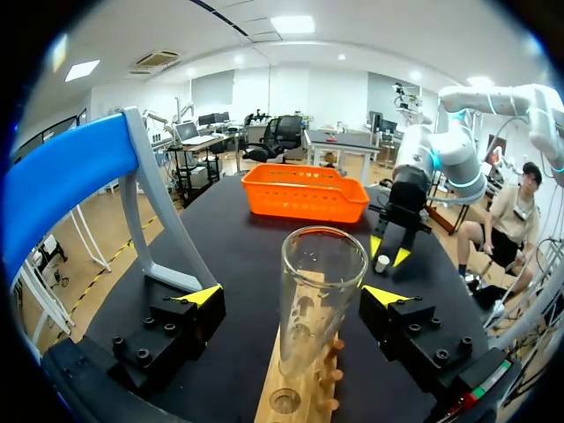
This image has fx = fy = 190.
Prompt: Please report the distance between the lens and the point at (384, 98). I need it in meters. Return JSON.
Response: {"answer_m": 3.90}

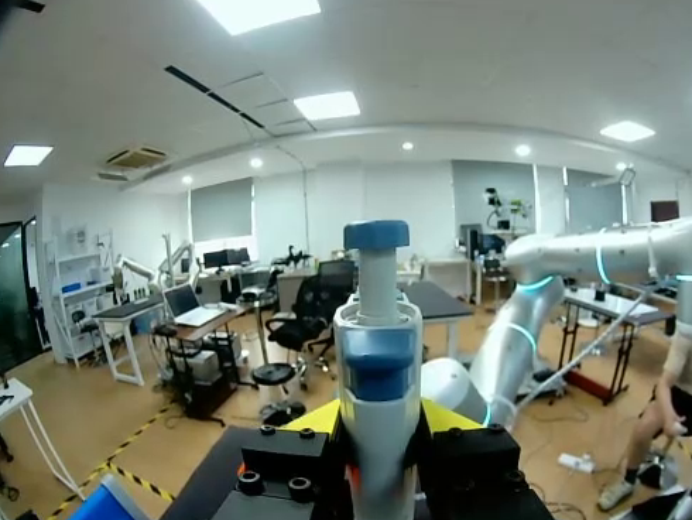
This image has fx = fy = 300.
Prompt: Please report the distance between the lens and the point at (215, 434). I need it in meters. Return JSON.
Response: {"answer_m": 1.70}

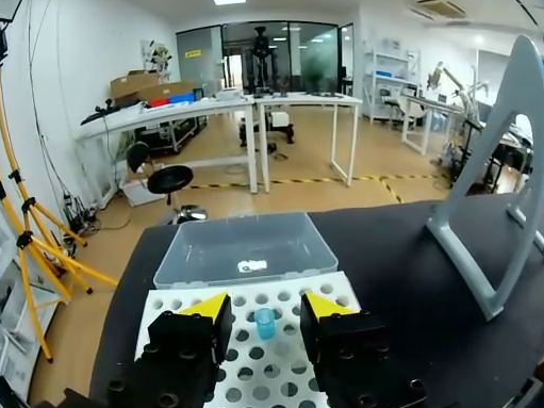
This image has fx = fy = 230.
Prompt: Please report the distance between the lens and the white tip tray seen at (233, 403). I need it in meters. Return JSON.
Response: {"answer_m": 0.07}

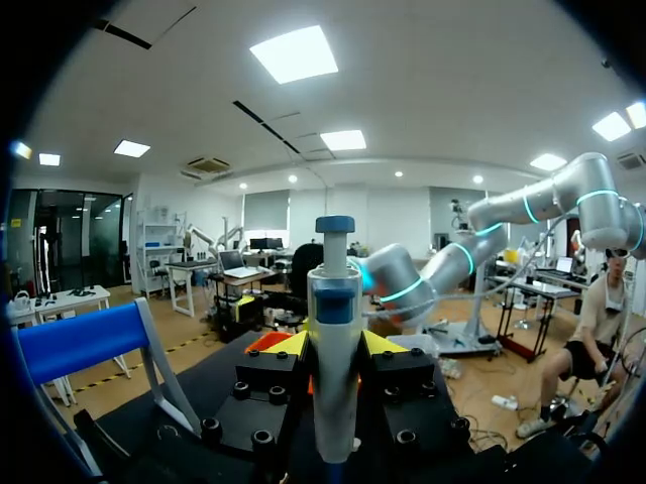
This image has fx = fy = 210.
Prompt: Please report the distance between the lens and the point at (301, 112). I need it in meters. Return JSON.
Response: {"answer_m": 2.10}

